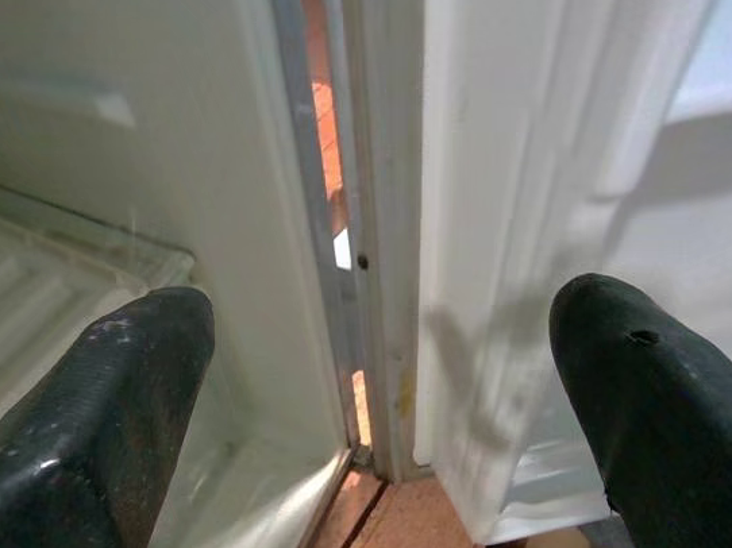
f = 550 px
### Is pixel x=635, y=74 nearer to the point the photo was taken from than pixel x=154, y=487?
no

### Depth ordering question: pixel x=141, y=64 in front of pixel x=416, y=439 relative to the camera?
yes

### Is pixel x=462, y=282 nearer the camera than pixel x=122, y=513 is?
no

